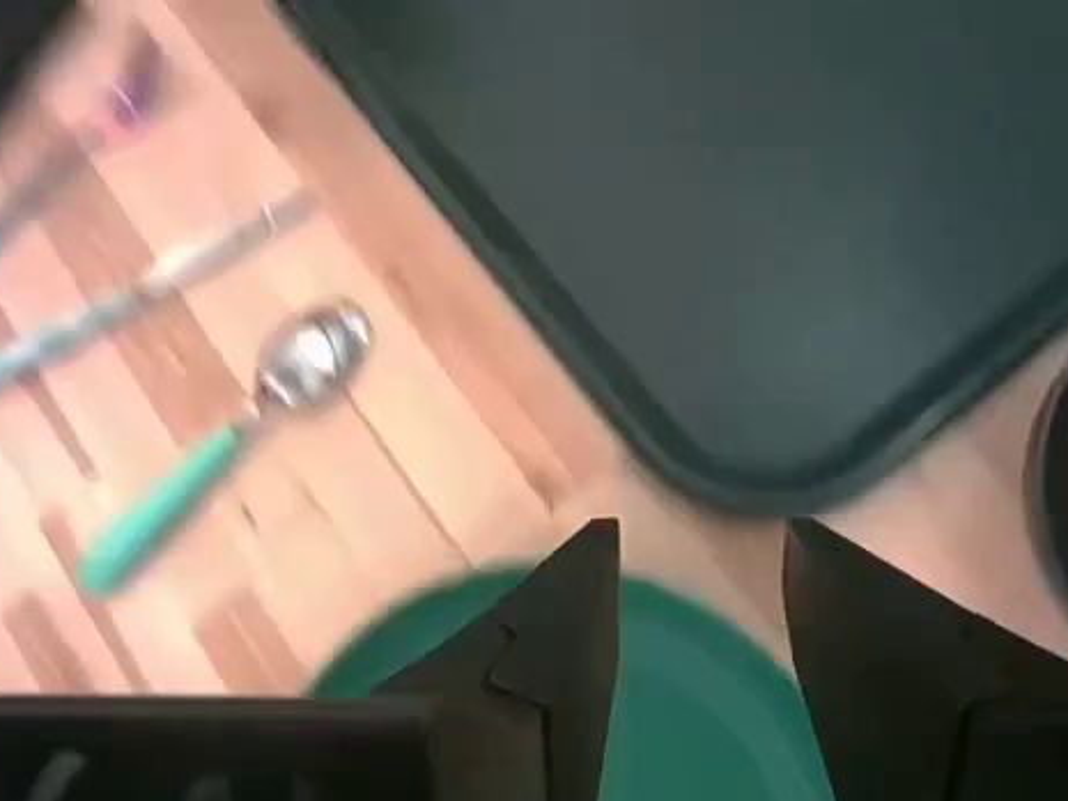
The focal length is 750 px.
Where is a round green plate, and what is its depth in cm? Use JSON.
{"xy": [710, 744], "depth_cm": 30.0}
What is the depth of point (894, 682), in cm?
7.1
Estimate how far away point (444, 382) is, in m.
0.34
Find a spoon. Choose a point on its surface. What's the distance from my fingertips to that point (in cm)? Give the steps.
Where the fingertips would meet: at (702, 545), depth ≈ 10.9 cm
Spoon: at (318, 345), depth ≈ 35.3 cm
Forward = object depth - fingertip depth = 35.3 - 10.9 = 24.4 cm
Right of the fingertips ≈ -15.8 cm
Down from the fingertips ≈ -5.3 cm
Distance = √(forward² + right² + down²) = √(24.4² + (-15.8)² + (-5.3)²) = 29.5 cm
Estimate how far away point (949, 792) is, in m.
0.06
